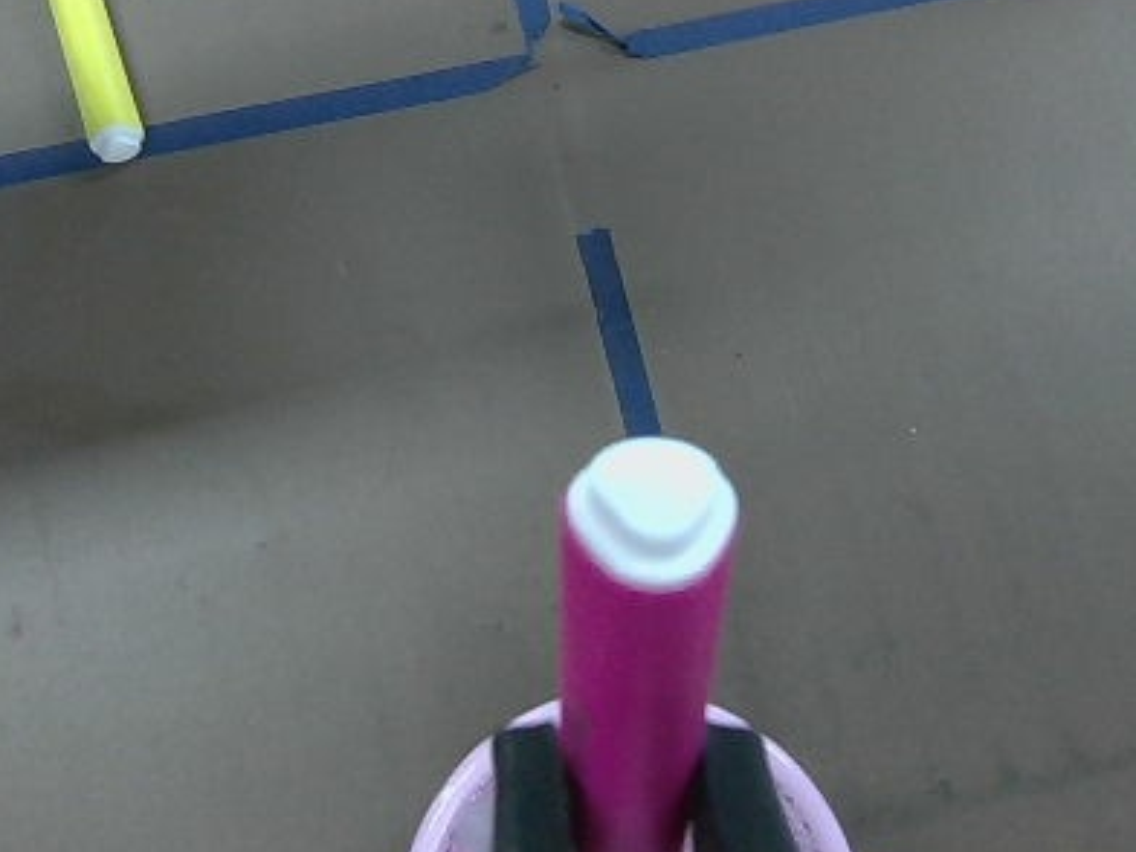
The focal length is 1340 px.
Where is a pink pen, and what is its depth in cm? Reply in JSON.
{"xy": [647, 525], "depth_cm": 11.8}
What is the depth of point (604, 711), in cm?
13.3
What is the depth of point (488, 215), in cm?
39.9
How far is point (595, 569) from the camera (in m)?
0.12
